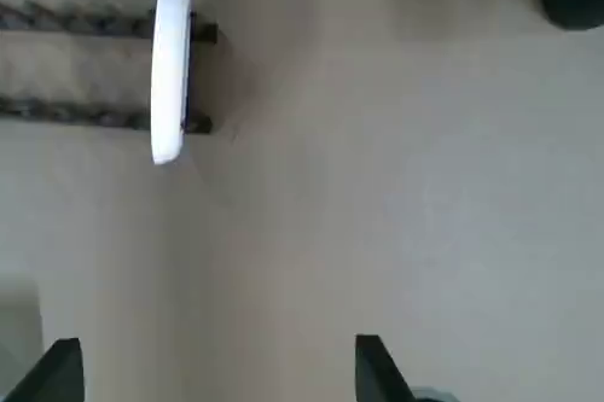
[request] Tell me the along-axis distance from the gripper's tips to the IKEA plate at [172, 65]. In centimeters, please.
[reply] 23.3 centimetres
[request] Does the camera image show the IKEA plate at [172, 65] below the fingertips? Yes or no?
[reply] no
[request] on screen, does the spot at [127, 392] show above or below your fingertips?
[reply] below
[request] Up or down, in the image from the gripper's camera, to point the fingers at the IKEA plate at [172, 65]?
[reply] up
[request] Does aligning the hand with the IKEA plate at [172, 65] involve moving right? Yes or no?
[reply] no
